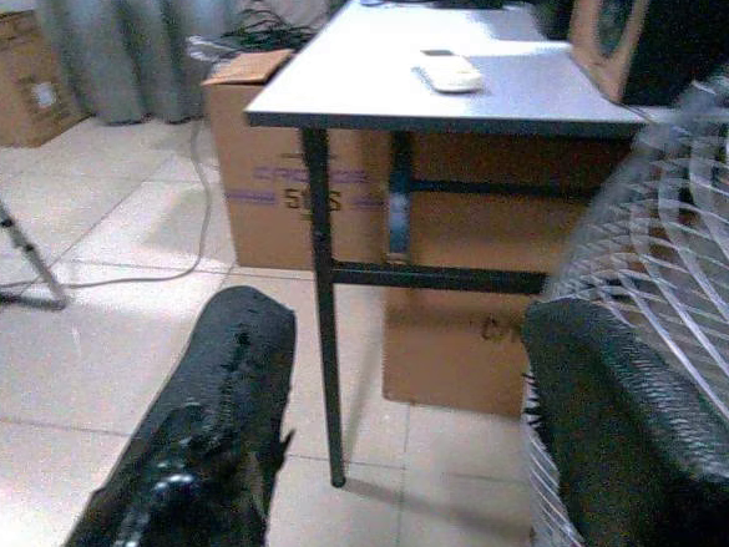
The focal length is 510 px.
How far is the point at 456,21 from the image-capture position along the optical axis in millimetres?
808

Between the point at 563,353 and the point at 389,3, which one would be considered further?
the point at 389,3

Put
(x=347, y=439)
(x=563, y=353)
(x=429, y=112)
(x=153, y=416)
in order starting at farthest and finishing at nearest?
(x=347, y=439) → (x=429, y=112) → (x=563, y=353) → (x=153, y=416)

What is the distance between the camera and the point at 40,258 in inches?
48.76

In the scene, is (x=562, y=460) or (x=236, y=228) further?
(x=236, y=228)

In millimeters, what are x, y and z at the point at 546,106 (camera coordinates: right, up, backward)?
(178, 163, -489)

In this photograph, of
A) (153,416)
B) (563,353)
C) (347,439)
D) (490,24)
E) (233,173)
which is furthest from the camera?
(233,173)

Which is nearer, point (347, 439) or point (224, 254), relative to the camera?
point (347, 439)

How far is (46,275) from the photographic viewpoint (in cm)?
126.5

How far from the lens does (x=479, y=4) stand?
0.905 m

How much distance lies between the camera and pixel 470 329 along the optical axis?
0.898m

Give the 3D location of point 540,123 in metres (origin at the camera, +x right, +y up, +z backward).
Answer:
(0.163, 0.138, -0.464)

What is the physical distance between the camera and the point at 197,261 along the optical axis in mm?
1443

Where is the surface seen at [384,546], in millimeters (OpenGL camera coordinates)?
(33, -451, -837)

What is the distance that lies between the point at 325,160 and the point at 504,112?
0.211 meters

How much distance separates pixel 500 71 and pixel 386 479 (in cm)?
70.9

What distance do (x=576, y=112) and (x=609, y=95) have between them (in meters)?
0.057

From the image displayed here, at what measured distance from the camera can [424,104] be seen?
20.13 inches

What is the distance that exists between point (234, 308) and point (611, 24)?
562mm

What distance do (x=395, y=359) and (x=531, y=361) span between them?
0.902 metres

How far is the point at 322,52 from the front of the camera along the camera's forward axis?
27.19 inches

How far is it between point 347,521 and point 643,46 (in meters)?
0.809

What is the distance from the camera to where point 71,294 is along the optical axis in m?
1.358
